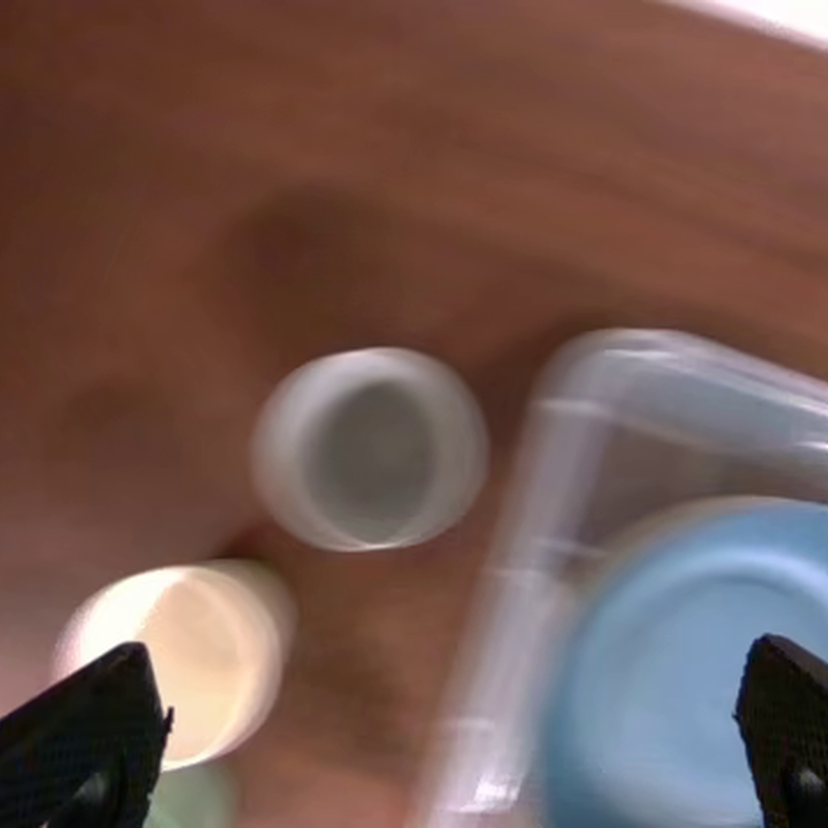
Distance of the blue bowl at 808,573 from the gripper fingertips? 28.5 cm
Distance of the container at 675,424 from the gripper fingertips? 30.5 cm
Distance of the cup at 210,610 from the gripper fingertips? 27.5 cm
